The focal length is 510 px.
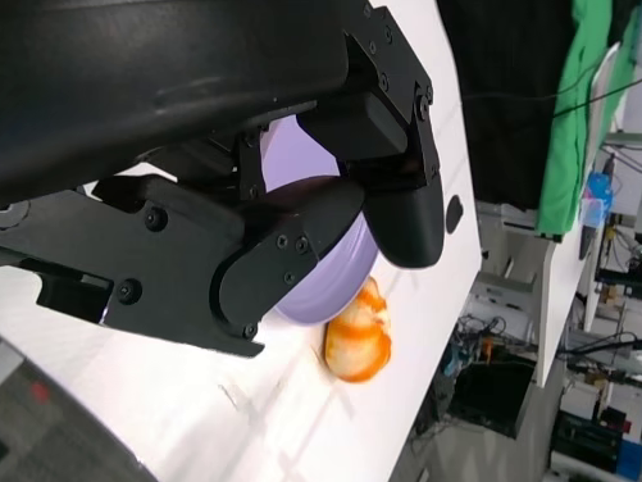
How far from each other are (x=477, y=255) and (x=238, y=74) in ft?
2.921

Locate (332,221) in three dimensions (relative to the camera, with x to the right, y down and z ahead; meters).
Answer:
(0.003, -0.005, 0.121)

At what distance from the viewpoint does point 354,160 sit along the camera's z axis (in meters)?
0.137

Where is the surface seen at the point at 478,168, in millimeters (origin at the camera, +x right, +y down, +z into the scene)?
(343, -158, 1081)

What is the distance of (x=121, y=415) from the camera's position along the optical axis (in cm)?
32.7

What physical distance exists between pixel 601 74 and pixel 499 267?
2490mm

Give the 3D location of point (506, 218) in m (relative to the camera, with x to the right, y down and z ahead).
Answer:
(0.429, -0.052, 1.145)

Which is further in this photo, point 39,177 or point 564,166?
point 564,166

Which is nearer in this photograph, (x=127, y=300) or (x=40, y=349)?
(x=127, y=300)

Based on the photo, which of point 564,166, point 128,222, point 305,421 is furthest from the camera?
point 564,166

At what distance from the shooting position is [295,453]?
1.666 feet

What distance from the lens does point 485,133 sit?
1009mm

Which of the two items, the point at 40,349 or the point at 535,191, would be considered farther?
the point at 535,191

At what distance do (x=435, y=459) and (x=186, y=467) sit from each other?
9.552 feet

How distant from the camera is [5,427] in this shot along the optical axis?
40.92 inches

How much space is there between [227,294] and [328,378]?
461 millimetres

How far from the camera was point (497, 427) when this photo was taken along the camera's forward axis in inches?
103.48

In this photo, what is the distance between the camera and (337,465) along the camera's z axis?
1.946 ft

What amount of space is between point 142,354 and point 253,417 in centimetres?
14.5

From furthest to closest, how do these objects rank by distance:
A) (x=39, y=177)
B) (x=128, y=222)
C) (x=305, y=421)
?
(x=305, y=421) > (x=128, y=222) > (x=39, y=177)

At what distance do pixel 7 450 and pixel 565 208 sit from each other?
3.948 ft

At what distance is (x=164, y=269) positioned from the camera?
88 mm

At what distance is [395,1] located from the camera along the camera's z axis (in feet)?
1.646
